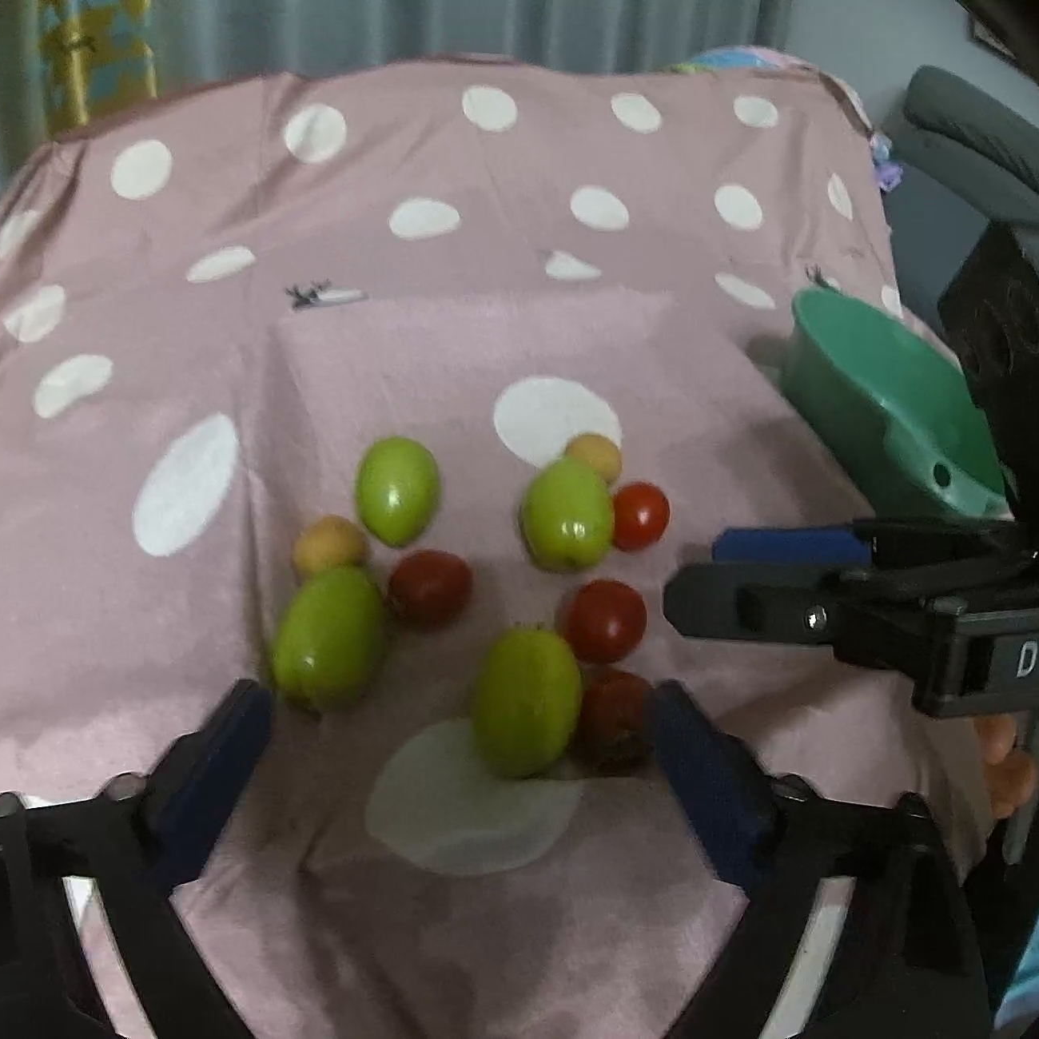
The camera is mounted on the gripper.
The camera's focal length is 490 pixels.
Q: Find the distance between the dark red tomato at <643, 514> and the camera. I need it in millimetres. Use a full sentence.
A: Measured from the camera, the dark red tomato at <643, 514> is 189 millimeters away.
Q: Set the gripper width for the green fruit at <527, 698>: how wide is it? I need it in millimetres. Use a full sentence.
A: The green fruit at <527, 698> is roughly 31 millimeters across.
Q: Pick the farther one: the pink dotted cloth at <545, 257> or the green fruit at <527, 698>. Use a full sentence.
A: Of the pink dotted cloth at <545, 257> and the green fruit at <527, 698>, the more distant from the viewpoint is the pink dotted cloth.
